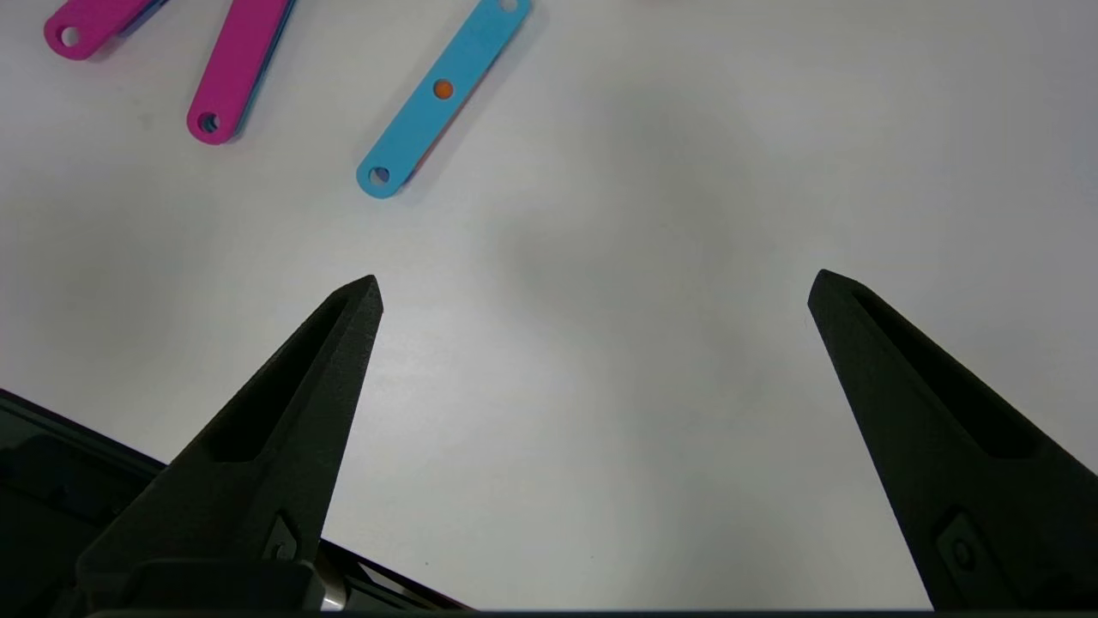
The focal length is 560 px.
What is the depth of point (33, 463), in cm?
33.3
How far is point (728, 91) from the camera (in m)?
0.283
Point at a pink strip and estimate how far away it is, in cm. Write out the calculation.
Position in the image: (250, 31)
Edges: (211, 56), (258, 76)
Apparent span = √((258 − 211)² + (76 − 56)²) = 51 px
Physical span ≈ 2.2 cm
Depth = focal length × physical span ÷ apparent span = 560 × 2.2 ÷ 51 = 24.2 cm
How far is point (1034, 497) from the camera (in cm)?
7.3
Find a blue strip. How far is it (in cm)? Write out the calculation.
Position in the image: (425, 117)
Edges: (424, 79), (460, 105)
Apparent span = √((460 − 424)² + (105 − 79)²) = 44 px
Physical span ≈ 2.0 cm
Depth = focal length × physical span ÷ apparent span = 560 × 2.0 ÷ 44 = 25.5 cm
